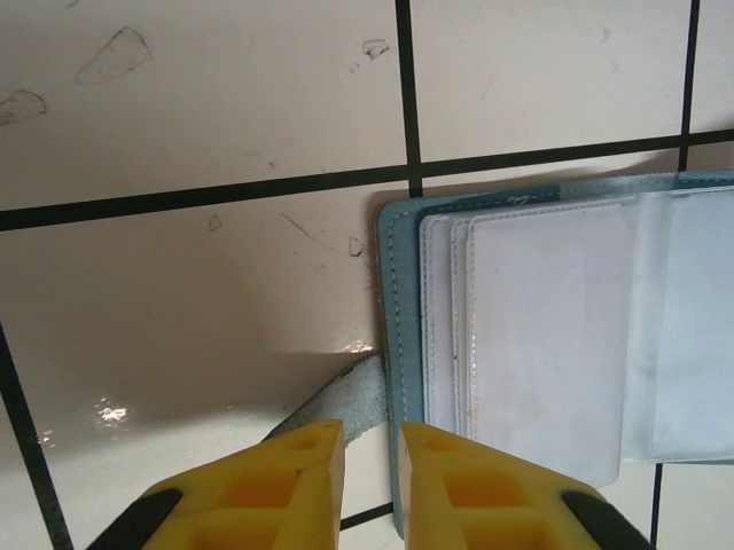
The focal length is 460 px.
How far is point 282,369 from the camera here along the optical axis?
11.8 cm

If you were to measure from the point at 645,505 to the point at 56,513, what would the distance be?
0.206 meters

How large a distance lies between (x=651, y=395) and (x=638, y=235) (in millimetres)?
57

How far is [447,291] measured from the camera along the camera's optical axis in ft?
0.394

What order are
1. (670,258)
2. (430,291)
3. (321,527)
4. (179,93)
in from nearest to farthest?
(321,527), (179,93), (430,291), (670,258)

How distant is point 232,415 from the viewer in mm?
116

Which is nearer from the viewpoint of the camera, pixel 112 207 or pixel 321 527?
pixel 321 527

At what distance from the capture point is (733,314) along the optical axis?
0.147 meters

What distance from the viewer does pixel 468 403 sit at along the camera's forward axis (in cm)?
13.0

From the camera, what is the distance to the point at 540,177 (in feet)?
0.436

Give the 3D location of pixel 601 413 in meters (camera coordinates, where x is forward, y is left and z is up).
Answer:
(0.146, -0.077, -0.044)

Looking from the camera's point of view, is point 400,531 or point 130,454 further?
point 400,531

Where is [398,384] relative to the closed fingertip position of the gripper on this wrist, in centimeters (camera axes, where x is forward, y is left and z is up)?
(3.1, -0.8, 0.5)

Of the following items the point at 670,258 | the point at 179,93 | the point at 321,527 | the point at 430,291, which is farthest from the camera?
the point at 670,258

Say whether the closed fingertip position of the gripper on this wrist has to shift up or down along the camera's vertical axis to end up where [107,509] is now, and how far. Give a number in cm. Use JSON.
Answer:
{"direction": "down", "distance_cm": 2.3}

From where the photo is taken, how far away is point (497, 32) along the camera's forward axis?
11.9 centimetres

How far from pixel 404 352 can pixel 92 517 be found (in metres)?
0.087

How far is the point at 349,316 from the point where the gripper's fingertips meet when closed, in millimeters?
37

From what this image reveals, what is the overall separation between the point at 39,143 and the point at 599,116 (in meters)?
0.145

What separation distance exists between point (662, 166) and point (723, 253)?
3.3cm

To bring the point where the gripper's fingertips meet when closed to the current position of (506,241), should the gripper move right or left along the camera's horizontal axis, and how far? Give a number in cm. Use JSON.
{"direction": "right", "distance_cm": 3.6}

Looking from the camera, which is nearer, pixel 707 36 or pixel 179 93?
pixel 179 93

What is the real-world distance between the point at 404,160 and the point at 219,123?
0.046 meters

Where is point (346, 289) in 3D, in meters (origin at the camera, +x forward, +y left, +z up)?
(0.119, 0.005, -0.003)

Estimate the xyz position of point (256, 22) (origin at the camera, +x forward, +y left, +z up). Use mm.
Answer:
(99, 24, 56)

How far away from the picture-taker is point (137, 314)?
0.103 meters

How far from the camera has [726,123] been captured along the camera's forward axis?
15.5cm
